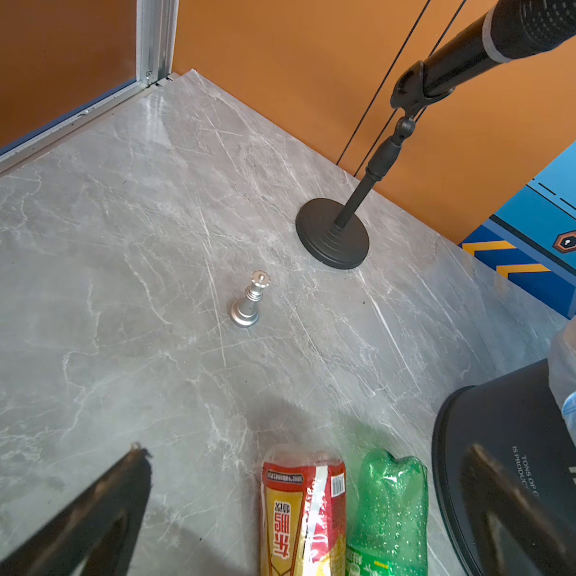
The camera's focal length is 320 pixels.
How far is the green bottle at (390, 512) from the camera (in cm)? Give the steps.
Real span: about 5.5 cm
Opposite edges: (356, 512), (427, 513)
Span in the image = sqrt((427 - 356)^2 + (513 - 512)^2) = 71 px
Depth = focal length * real span / span in the image = 320 * 5.5 / 71 = 24.8 cm
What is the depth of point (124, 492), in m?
0.078
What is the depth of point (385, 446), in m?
0.338
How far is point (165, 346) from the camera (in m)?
0.298
